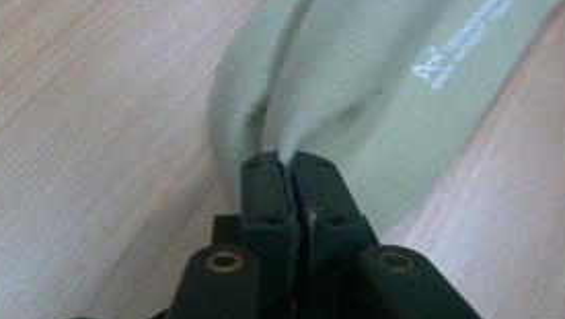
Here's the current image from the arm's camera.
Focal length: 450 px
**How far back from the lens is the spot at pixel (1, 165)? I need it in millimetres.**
Around 124 millimetres

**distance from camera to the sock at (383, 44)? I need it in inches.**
Around 4.9 inches

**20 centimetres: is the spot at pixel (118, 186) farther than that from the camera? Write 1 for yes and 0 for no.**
0

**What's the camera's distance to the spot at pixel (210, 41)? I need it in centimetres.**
Around 14.7 centimetres

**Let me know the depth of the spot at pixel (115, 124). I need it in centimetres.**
Around 13.4 centimetres

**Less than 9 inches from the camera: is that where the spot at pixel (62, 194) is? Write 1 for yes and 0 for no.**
1

